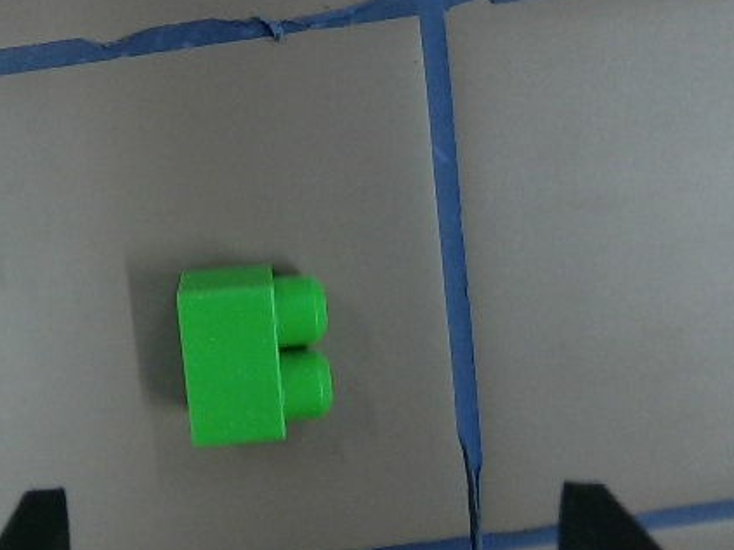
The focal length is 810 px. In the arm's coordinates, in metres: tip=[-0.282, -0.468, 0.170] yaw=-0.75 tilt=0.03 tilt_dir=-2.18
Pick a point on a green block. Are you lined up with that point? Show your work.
Green block: at (249, 321)
Going straight down, the gripper lands at: (279, 304)
Offset right in the image ≈ -0.012 m
Offset up in the image ≈ -0.006 m
Image right, in the arm's axes = (cos(yaw), sin(yaw)) = (cos(-0.75), sin(-0.75)) = (0.732, -0.682)
Image up, in the arm's axes = (-sin(yaw), cos(yaw)) = (0.682, 0.732)
Move = offset right × image right + offset up × image up = -0.012 × (0.732, -0.682) + (-0.006) × (0.682, 0.732) = (-0.013, 0.004) m
New position = tip + move = (-0.282, -0.468) + (-0.013, 0.004) = (-0.295, -0.464) m
Length of the move = √((-0.013)² + 0.004²) = 0.014 m
Lined up (within 0.02 m)? 0.014 < 0.02, so yes
